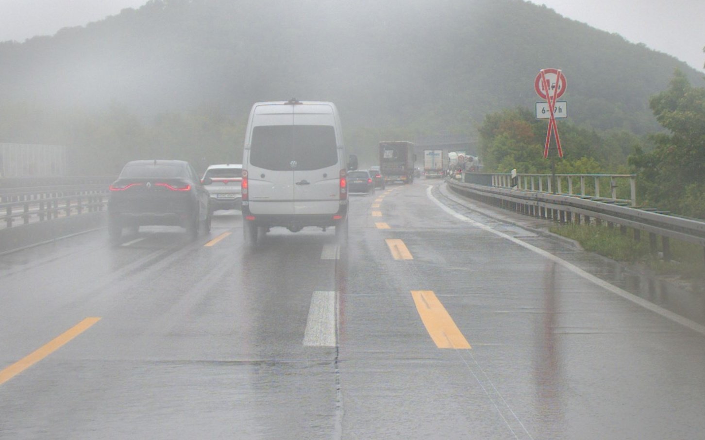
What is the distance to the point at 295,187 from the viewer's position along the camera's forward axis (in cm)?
2970

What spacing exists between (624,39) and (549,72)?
1.85m

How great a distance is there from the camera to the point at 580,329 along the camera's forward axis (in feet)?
125

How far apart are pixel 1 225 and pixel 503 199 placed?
574 inches

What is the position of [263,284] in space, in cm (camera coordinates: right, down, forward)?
(-158, 114, 2972)

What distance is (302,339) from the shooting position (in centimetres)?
2975

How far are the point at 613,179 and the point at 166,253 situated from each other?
11047 mm

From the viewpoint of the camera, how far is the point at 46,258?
30.1m

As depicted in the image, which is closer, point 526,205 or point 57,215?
point 57,215

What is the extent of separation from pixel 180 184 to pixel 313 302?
172 inches

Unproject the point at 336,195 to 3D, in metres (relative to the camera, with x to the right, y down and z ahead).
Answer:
(-0.28, -0.44, 29.77)

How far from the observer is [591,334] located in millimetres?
38050

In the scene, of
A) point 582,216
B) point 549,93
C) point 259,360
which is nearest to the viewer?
point 259,360

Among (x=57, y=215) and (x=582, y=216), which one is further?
(x=582, y=216)

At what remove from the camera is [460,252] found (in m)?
38.4

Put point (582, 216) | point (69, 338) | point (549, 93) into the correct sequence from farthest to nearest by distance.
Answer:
1. point (549, 93)
2. point (582, 216)
3. point (69, 338)

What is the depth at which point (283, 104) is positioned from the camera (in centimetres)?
2988

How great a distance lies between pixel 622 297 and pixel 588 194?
244cm

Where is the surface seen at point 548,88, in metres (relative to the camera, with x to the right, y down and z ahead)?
(4.46, -2.97, 37.82)

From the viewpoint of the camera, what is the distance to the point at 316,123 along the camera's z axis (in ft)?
97.6

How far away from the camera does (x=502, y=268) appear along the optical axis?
38289 millimetres

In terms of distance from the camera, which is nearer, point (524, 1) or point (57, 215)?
point (57, 215)

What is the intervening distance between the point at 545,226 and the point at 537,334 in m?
2.46
